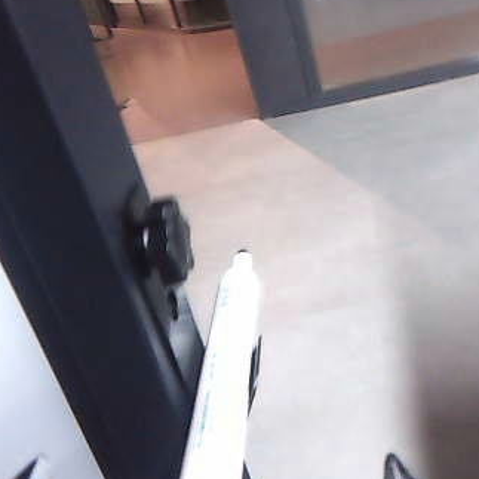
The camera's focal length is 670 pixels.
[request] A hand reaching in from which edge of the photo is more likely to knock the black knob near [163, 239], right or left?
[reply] Left.
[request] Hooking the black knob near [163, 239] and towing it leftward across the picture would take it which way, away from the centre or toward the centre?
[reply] Away from the centre.
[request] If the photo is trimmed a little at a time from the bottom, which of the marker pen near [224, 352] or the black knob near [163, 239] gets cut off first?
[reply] The marker pen.
